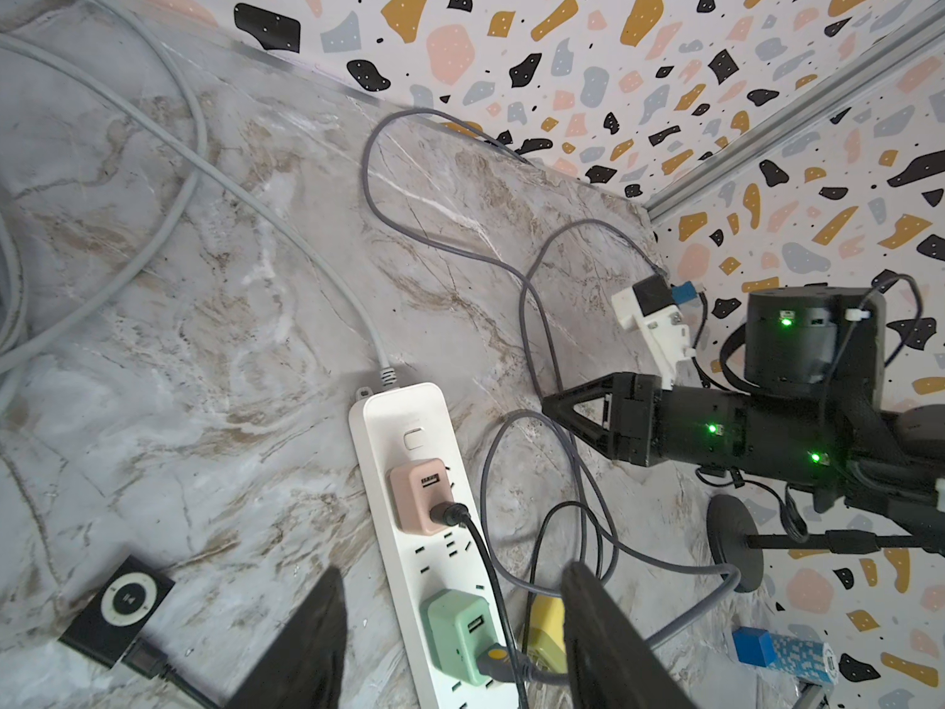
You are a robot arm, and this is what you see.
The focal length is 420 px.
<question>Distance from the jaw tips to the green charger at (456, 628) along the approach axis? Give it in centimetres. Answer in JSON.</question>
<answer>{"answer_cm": 9.4}</answer>
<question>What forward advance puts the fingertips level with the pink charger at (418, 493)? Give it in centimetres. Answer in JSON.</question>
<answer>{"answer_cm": 12.9}</answer>
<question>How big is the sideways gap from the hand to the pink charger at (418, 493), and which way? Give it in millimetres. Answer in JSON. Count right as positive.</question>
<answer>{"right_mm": -21}</answer>
